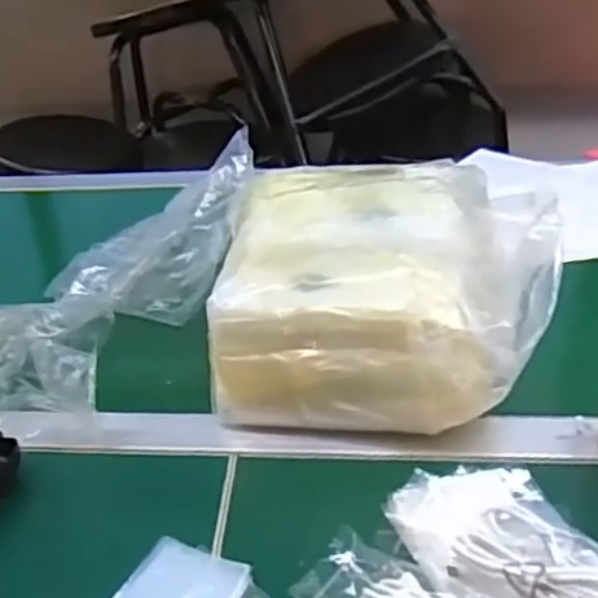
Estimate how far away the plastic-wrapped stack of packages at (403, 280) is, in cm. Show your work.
Edge pixels: (208, 296), (557, 296)
Physical size: about 26.6 cm
Size in the image = 557 - 208 = 349 px
Focal length: about 820 px
Depth = focal length * physical size / size in the image = 820 * 26.6 / 349 = 62.5 cm
